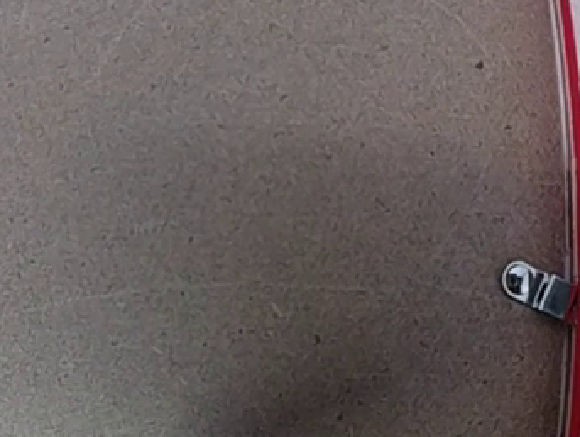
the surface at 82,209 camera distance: 124 mm.
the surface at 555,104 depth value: 115 mm.
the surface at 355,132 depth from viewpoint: 119 mm.
